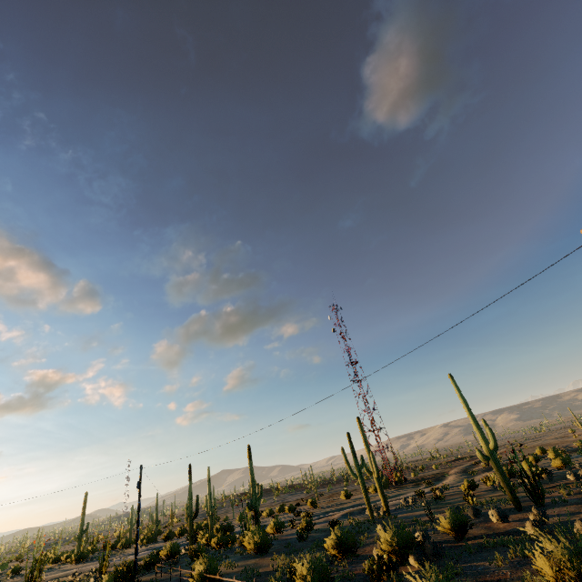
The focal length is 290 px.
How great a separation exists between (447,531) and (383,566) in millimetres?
7080

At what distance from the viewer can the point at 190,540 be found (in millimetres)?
33719

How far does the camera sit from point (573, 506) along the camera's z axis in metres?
20.1

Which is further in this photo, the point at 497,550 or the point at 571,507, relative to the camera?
the point at 571,507

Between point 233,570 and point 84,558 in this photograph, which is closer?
point 233,570

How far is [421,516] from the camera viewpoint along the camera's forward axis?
2753 cm

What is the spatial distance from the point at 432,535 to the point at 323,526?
16.0 metres

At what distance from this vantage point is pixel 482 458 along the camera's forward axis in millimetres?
23625

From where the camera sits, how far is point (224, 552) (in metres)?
29.9

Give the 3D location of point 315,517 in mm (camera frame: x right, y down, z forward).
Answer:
(3514, 33088, 42438)

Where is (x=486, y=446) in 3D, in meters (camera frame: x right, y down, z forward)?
(16.12, 12.75, 23.94)

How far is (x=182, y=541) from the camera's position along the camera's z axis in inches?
1930

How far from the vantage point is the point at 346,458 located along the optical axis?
32312 mm

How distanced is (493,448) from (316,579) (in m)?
18.5

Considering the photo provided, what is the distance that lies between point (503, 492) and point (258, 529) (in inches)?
993

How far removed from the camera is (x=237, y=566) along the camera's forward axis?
2308 cm

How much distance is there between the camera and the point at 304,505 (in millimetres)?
78312

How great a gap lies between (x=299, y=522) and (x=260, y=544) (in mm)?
20498

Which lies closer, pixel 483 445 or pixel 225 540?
pixel 483 445

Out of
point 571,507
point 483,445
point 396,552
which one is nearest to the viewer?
point 396,552

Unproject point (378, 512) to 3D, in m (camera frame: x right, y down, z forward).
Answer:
(9.72, 24.52, 32.22)

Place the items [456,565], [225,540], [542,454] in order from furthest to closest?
1. [542,454]
2. [225,540]
3. [456,565]

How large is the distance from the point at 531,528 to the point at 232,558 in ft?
78.5
